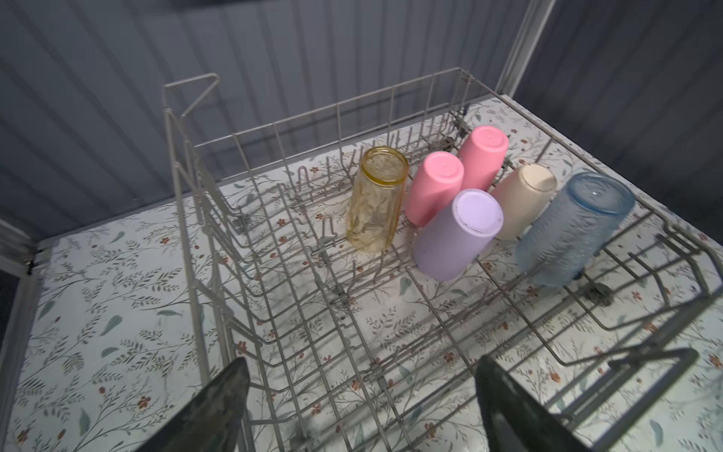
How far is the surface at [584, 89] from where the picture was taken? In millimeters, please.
606
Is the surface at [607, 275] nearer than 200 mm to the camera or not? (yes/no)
No
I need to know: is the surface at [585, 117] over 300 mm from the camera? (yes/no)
Yes
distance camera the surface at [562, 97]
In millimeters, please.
654
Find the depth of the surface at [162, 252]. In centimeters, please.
45.8
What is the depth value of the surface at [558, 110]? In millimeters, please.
674
